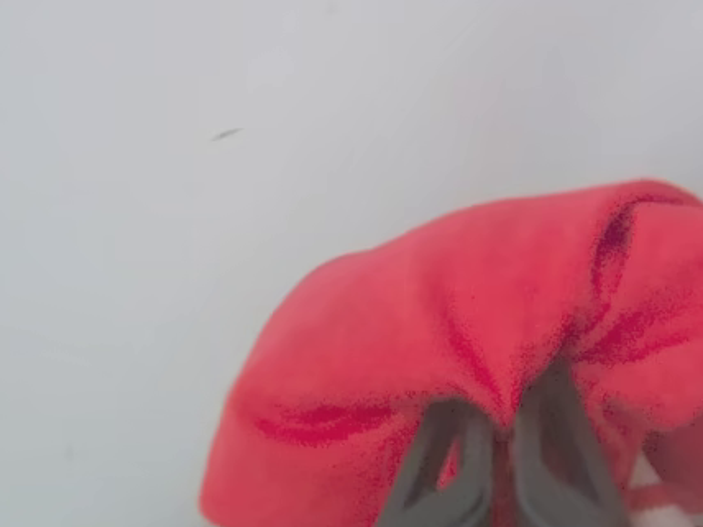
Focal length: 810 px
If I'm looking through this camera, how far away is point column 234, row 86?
0.403 m
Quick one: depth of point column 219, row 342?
0.503 m
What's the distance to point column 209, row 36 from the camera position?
0.387 m
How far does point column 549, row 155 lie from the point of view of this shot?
0.438 m
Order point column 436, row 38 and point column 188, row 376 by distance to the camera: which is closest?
Point column 436, row 38
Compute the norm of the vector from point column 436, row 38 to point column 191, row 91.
0.116 m
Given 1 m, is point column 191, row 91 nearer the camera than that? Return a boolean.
True
